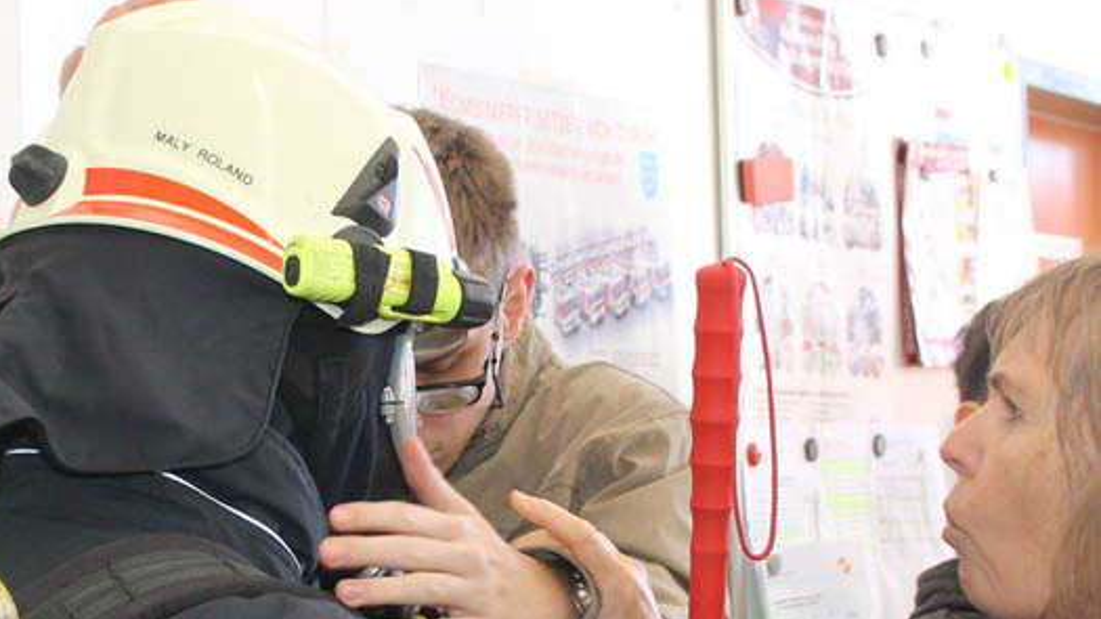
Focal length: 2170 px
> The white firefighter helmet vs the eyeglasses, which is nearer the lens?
The white firefighter helmet.
